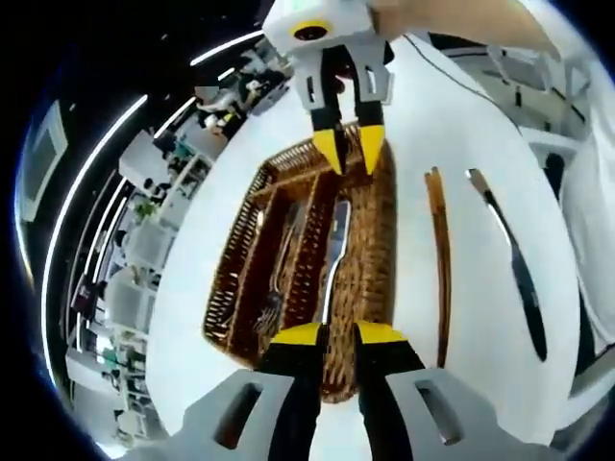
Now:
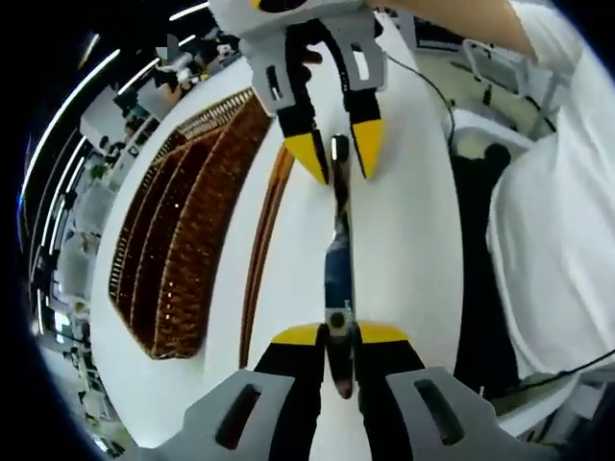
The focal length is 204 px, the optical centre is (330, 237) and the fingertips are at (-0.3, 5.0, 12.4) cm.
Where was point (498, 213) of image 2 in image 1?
[568, 216]
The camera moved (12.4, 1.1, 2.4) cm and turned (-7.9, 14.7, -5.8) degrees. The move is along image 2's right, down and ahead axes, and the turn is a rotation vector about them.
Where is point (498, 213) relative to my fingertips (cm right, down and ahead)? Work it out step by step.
Match in image 1: (568, 216)
Lens distortion: too large to triangulate
Estimated depth ≈ 19.1 cm
Right of the camera ≈ 21.2 cm
Down from the camera ≈ -3.0 cm
Offset = (right, down, depth) - fingertips = (21.2, -3.0, 19.1) - (-0.3, 5.0, 12.4) = (21.5, -8.0, 6.7) cm
Between the fingers? no
